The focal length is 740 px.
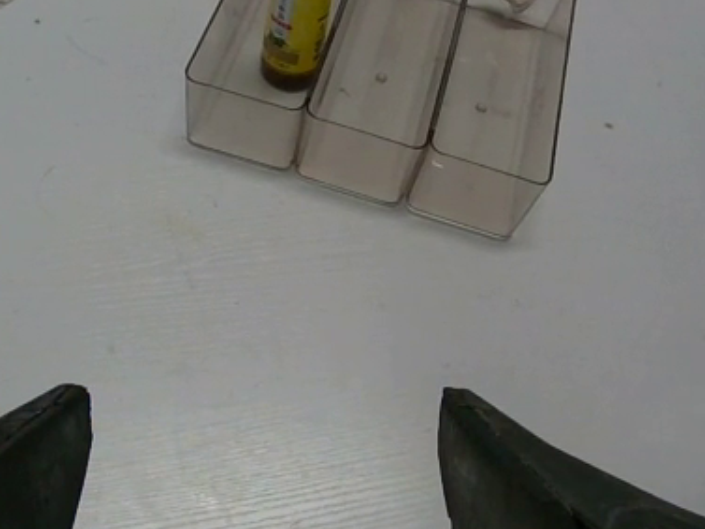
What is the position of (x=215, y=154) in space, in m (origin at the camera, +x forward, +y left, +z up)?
(0.503, 0.094, 0.075)

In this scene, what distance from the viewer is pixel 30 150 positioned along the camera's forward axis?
47.6 centimetres

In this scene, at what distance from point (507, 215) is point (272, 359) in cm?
18.3

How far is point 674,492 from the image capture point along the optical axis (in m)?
0.437

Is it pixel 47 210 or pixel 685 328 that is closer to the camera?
pixel 47 210

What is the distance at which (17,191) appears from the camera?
0.457 metres

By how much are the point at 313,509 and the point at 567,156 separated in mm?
329

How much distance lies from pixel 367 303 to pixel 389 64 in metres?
0.212

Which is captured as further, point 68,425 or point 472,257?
point 472,257

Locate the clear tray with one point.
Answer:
(386, 167)

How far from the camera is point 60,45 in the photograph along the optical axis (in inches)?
20.80

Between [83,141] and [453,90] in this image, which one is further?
[453,90]

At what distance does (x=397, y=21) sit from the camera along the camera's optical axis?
1.988 ft

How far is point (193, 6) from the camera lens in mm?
574

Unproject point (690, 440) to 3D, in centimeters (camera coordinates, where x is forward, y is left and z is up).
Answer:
(45.8, -20.6, -10.8)

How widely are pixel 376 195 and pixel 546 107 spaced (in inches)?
5.39

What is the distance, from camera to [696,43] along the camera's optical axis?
663 millimetres

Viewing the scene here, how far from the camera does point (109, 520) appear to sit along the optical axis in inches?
14.34
